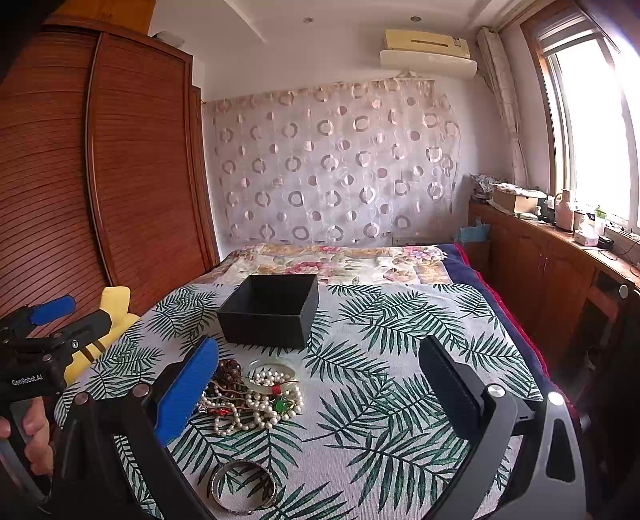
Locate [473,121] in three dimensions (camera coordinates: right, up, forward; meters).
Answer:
(1.416, 1.357, 1.619)

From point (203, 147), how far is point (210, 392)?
250.5cm

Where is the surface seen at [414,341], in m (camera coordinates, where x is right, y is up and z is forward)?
(0.135, -0.101, 0.319)

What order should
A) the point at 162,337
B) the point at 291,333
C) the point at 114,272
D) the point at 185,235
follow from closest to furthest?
the point at 291,333
the point at 162,337
the point at 114,272
the point at 185,235

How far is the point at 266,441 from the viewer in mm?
200

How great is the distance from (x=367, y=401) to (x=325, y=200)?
207.0cm

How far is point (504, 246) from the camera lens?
1.39 metres

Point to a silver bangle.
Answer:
[243, 485]

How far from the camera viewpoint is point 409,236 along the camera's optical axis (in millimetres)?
2153

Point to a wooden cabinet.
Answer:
(551,263)

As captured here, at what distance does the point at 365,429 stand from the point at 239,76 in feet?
8.91

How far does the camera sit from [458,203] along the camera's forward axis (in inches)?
76.68

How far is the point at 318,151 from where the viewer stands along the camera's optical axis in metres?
1.99

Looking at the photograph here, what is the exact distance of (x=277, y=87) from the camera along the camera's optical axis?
179.6 cm

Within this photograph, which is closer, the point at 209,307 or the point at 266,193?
the point at 209,307

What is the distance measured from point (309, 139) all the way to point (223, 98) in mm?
1025

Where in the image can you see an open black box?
[272,310]

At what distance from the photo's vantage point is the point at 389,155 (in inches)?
75.27

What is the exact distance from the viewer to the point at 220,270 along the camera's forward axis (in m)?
1.31

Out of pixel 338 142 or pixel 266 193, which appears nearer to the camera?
pixel 338 142
